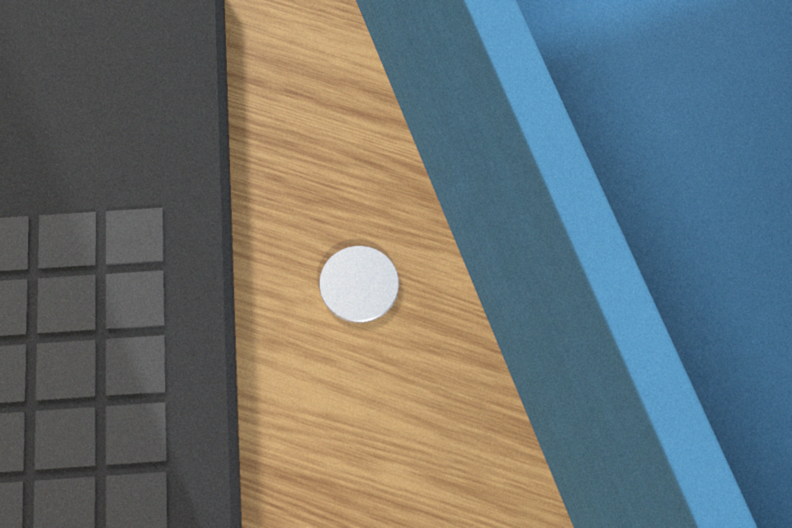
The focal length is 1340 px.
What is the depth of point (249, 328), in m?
0.385
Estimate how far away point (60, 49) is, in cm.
40.0
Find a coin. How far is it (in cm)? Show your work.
Position in the image: (359, 284)
Edge pixels: (319, 284), (398, 284)
Size in the image = 398 - 319 = 79 px
Actual size ≈ 2.3 cm
Depth = focal length · actual size / size in the image = 1340 · 2.3 / 79 = 39.0 cm
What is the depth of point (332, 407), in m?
0.377
